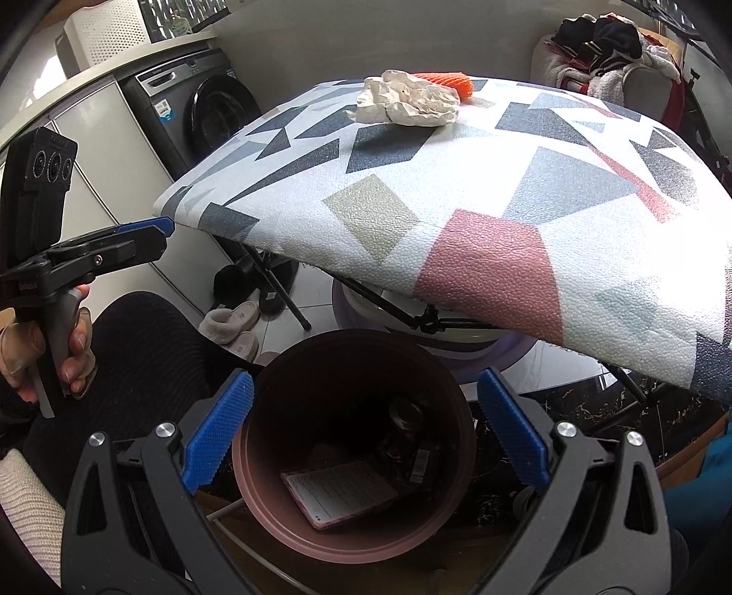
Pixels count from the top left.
Which is further into the scene, the surface at [300, 130] or the dark front-loading washing machine at [201, 115]? Answer: Farther: the dark front-loading washing machine at [201, 115]
In terms of distance from the camera, by what margin does the surface at [161, 170] exceed the surface at [593, 322]? Answer: by 550 mm
How much distance separates the camera from the surface at [334, 458]? Answer: The depth is 390 mm.
Camera-to-surface at [340, 296] range? Answer: 563 mm from the camera.
The surface at [390, 280] is less than 110 mm from camera, true? Answer: No
Is the surface at [268, 115] nearer than 310 mm to the camera or not? Answer: No
